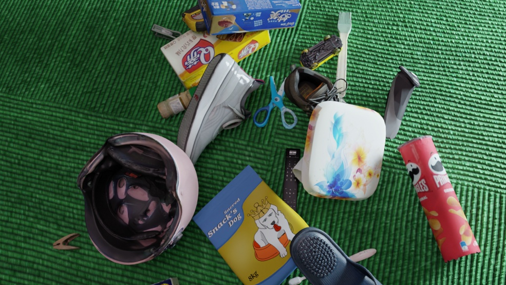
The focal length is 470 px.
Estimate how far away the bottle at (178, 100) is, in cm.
105.8
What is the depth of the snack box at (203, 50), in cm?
109.1
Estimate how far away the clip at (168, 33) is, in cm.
112.9
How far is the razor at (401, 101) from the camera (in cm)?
99.9
